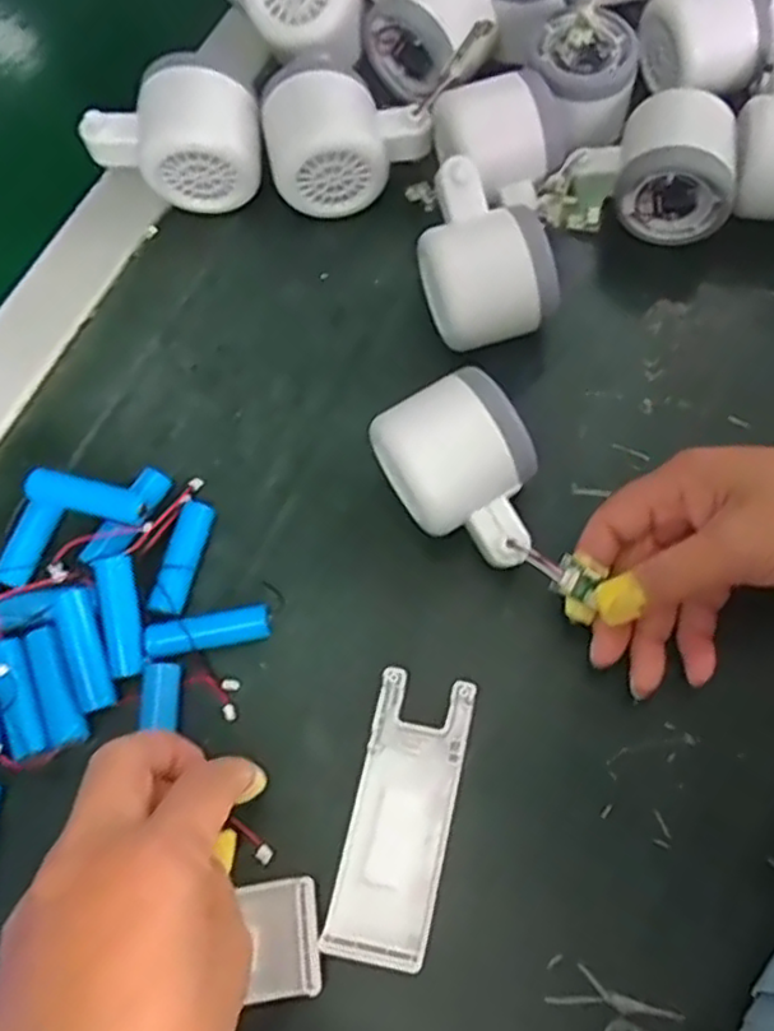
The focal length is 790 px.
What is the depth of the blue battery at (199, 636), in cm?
33.6
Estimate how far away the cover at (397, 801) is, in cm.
31.3
